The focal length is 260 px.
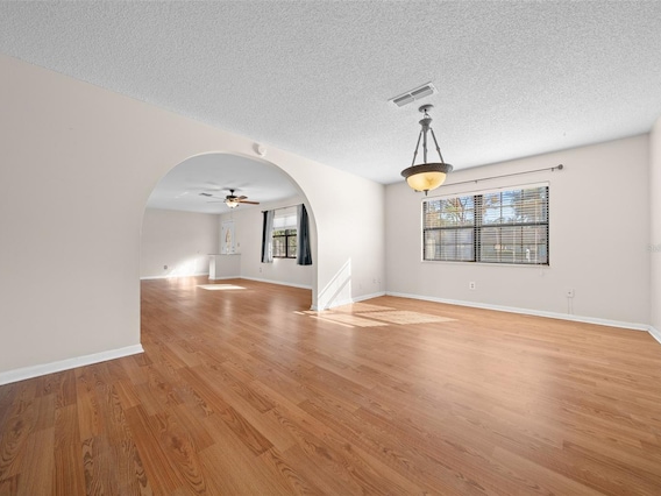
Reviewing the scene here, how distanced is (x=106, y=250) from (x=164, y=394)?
55.6 inches

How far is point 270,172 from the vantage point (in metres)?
5.02

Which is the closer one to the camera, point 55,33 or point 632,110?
point 55,33

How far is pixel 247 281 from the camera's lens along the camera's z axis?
8335 mm

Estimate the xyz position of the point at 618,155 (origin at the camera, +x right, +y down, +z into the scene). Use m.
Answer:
(3.74, -1.21, 3.71)

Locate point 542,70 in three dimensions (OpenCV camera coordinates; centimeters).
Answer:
(168, -143, 224)

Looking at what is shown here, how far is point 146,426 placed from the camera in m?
1.44

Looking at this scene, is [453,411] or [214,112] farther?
[214,112]

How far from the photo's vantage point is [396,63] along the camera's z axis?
2085 millimetres

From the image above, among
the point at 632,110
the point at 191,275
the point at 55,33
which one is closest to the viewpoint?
the point at 55,33

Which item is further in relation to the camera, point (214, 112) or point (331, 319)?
point (331, 319)

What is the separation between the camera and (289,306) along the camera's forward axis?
15.4 ft

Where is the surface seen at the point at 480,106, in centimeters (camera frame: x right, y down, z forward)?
(149, -143, 278)

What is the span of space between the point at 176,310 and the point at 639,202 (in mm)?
6696

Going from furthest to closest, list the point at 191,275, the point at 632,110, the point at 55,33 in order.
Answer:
the point at 191,275 → the point at 632,110 → the point at 55,33

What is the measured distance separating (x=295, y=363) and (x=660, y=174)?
4426 millimetres

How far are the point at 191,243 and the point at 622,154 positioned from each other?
425 inches

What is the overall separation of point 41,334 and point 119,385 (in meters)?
0.82

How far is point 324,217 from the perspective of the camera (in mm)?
4453

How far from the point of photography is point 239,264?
9.13 m

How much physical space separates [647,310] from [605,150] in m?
2.11

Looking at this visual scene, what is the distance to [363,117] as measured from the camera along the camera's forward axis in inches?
116

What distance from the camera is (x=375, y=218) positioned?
18.8 feet
